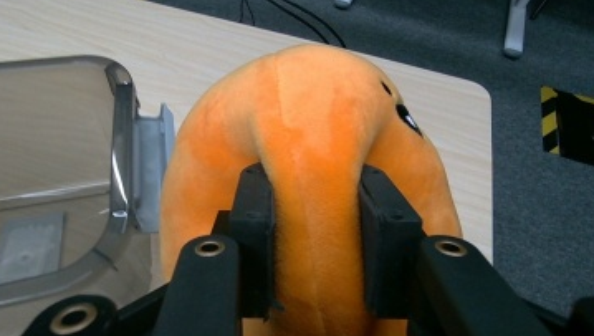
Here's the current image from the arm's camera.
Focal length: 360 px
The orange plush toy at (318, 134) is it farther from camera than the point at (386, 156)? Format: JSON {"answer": false}
